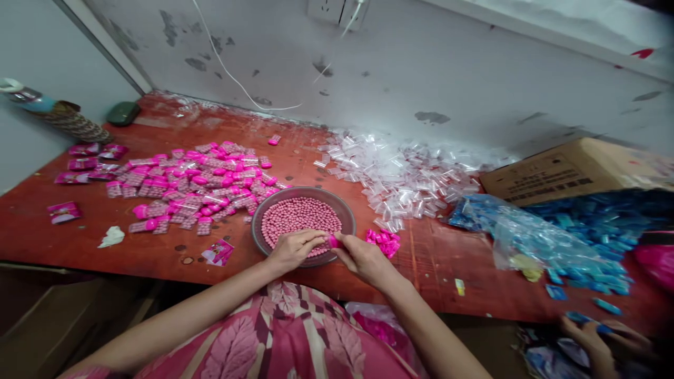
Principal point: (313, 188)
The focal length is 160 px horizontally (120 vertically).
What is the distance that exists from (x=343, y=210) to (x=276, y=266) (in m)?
0.31

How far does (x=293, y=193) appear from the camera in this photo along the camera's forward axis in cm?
55.6

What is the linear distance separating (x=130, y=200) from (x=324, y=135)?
803 mm

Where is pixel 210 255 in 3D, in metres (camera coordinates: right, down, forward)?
(-0.302, 0.263, 0.482)

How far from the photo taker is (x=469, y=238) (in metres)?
0.69

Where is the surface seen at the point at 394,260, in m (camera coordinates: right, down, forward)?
(0.280, 0.333, 0.566)

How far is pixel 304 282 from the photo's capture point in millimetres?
502

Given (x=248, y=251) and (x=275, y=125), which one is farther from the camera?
(x=275, y=125)

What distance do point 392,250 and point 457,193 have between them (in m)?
0.52

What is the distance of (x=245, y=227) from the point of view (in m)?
0.53

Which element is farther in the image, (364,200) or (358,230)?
(364,200)

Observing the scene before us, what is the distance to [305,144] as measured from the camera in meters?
0.76

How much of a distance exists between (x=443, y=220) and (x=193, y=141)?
1.14 metres

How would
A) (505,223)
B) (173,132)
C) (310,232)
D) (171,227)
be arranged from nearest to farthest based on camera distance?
(310,232)
(171,227)
(505,223)
(173,132)

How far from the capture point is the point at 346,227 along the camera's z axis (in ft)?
1.70

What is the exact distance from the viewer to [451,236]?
672 millimetres

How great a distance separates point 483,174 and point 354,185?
29.33 inches

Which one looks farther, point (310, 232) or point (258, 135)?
point (258, 135)

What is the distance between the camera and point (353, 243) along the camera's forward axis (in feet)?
0.87

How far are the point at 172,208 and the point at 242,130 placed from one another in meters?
0.50

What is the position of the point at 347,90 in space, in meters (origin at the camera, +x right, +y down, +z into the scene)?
(0.135, -0.520, 0.652)

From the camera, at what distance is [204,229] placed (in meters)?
0.51

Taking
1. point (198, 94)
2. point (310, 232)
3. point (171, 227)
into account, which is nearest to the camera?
point (310, 232)
